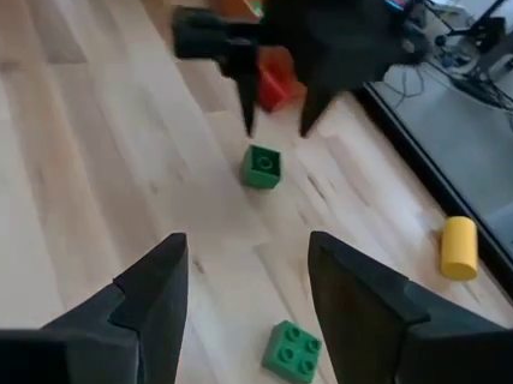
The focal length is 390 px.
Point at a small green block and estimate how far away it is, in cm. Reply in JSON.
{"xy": [262, 166], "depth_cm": 36.7}
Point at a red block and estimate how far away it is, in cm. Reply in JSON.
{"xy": [274, 87], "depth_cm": 42.1}
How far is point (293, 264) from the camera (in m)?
0.333
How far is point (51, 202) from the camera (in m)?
0.296
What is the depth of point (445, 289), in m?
0.369
